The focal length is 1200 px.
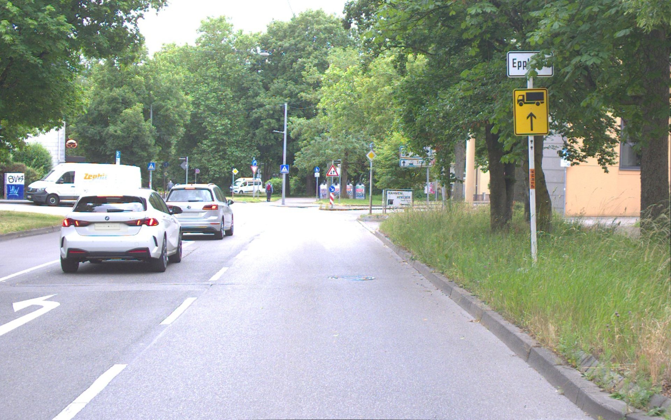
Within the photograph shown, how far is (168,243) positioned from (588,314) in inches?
446

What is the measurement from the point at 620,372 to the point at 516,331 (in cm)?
352

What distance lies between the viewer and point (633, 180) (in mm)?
50850

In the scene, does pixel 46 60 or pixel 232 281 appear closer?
pixel 232 281

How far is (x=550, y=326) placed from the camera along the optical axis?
1072 cm

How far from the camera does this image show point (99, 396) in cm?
878

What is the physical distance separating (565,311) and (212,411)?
12.6 feet

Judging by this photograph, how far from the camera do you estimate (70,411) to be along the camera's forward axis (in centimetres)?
823

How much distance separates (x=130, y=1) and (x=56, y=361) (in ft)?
98.0

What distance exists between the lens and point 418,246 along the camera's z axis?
25773mm

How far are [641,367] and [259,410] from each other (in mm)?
2738

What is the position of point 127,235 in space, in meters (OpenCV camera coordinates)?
(-3.44, 0.49, 19.96)

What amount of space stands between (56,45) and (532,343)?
2828 cm

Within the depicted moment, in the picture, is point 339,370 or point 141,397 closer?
point 141,397

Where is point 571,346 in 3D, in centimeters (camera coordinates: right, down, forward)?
(190, 111, 952)

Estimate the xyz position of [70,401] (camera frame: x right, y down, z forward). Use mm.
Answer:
(-1884, 1393, 8599)

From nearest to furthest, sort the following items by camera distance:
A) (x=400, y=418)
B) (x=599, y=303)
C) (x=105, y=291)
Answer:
1. (x=400, y=418)
2. (x=599, y=303)
3. (x=105, y=291)

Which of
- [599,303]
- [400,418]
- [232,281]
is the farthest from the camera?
[232,281]

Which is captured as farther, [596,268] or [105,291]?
[105,291]

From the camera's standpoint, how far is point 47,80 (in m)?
37.7

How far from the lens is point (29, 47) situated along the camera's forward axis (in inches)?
1385

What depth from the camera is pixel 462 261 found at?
19381 millimetres

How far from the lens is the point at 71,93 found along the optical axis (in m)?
41.6
